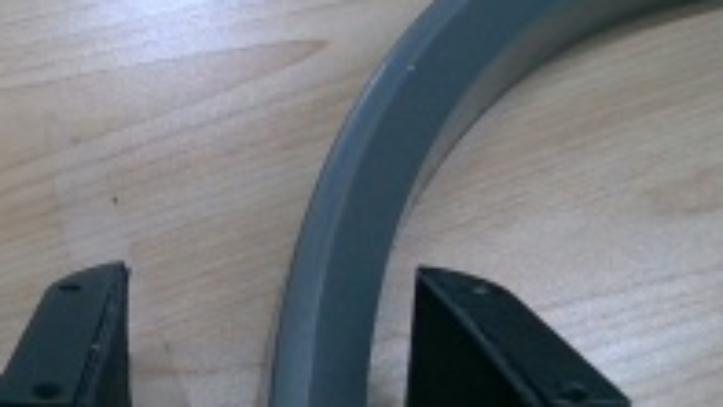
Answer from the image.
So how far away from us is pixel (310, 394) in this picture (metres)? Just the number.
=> 0.079
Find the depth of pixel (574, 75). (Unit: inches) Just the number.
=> 6.3
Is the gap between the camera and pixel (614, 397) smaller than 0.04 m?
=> No.
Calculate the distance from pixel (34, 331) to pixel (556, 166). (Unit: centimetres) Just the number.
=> 9.6
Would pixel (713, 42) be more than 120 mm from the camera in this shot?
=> Yes.
